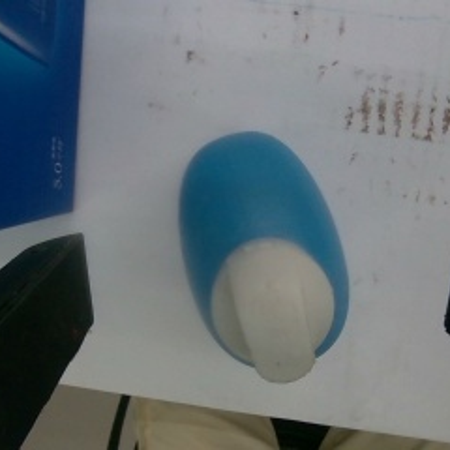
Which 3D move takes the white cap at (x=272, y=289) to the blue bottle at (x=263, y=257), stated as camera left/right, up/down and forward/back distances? Left by 0.2 centimeters, then up by 0.7 centimeters, then forward by 0.7 centimeters.
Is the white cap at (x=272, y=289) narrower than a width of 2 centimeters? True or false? False.
